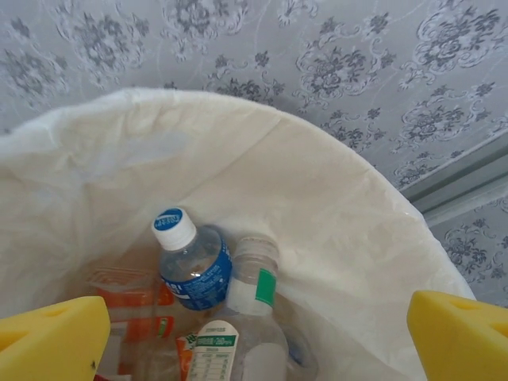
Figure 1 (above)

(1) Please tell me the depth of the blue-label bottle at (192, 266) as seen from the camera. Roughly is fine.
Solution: ~253 mm
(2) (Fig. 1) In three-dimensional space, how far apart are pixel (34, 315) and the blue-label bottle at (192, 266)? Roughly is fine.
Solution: ~179 mm
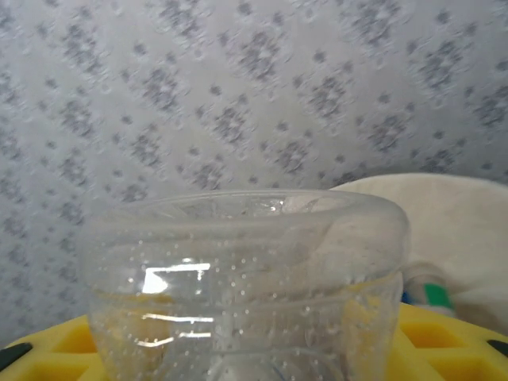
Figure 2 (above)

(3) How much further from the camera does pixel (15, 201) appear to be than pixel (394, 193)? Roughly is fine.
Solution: ~156 mm
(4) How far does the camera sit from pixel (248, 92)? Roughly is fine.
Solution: ~341 mm
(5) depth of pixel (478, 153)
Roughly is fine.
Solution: ~376 mm
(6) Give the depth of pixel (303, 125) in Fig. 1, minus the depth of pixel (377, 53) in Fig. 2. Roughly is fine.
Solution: -121 mm
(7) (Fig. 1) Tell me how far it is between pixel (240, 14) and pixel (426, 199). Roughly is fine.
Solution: ~288 mm
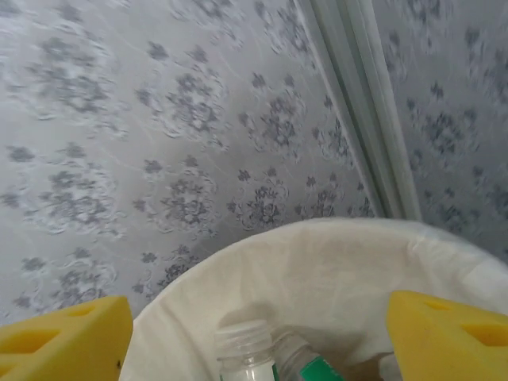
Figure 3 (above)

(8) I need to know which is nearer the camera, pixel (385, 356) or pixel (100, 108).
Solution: pixel (100, 108)
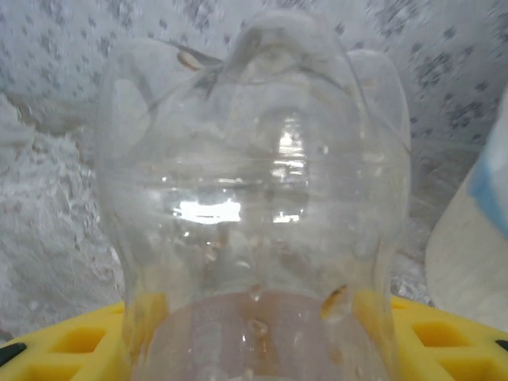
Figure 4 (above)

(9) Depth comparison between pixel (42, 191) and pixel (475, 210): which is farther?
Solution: pixel (42, 191)
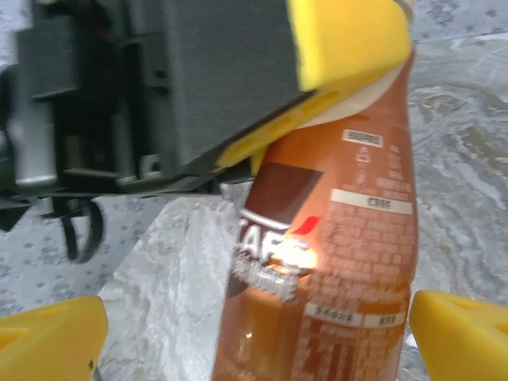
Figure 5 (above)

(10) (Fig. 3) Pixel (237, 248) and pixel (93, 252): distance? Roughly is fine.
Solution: ~132 mm
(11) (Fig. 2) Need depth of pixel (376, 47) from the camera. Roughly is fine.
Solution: ~306 mm
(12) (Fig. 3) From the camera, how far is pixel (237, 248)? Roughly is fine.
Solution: ~203 mm
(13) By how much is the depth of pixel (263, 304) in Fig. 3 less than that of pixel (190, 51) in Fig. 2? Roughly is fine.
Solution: 85 mm
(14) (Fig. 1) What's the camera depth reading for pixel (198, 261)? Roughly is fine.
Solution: ~255 mm
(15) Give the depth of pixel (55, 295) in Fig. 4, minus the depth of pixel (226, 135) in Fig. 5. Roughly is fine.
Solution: 313 mm
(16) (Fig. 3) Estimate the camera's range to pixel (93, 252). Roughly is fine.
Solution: ~254 mm
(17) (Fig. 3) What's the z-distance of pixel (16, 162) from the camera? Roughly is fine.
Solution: ~205 mm
